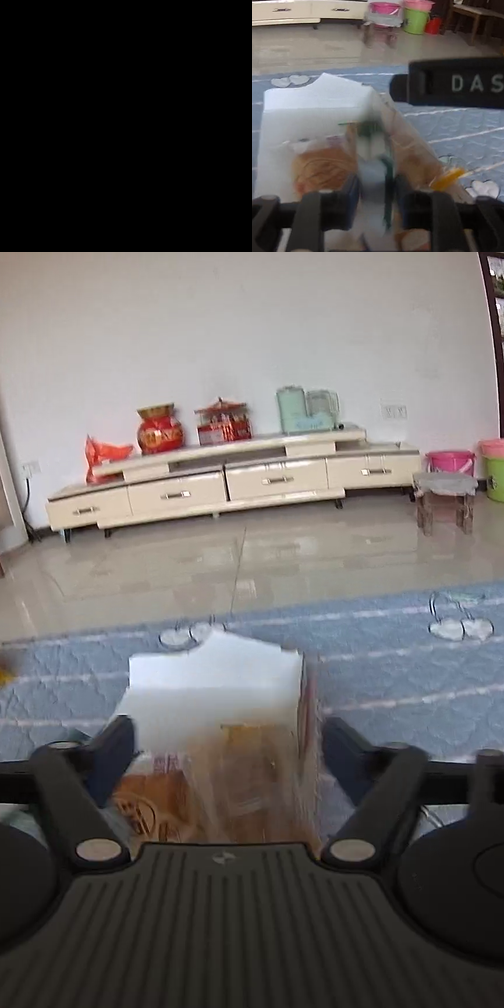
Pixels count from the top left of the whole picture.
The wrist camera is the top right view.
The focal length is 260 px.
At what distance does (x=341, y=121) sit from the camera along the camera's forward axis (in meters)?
0.340

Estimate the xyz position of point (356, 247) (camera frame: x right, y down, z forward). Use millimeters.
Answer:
(-17, 96, 190)

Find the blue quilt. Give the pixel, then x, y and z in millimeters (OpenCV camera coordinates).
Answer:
[502, 139], at (192, 22, 370)

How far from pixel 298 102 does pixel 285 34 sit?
202.1cm

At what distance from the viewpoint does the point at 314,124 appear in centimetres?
32.6

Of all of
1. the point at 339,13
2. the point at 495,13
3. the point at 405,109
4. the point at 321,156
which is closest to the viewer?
the point at 321,156

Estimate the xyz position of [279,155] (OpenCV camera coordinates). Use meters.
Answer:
(-0.108, 0.033, 0.272)

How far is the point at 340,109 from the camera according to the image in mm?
357

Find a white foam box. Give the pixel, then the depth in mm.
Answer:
(297,118), 329 mm

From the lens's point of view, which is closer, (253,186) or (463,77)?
(463,77)

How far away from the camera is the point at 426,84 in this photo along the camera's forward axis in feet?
0.300

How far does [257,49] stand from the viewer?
69.19 inches

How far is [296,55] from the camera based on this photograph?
1.756m

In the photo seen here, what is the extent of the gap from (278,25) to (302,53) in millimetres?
758

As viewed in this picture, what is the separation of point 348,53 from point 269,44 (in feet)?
2.126

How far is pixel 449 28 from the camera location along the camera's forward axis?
118.00 inches

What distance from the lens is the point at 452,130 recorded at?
368 millimetres

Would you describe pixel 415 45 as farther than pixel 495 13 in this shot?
No

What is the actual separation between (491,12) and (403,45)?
1477 millimetres
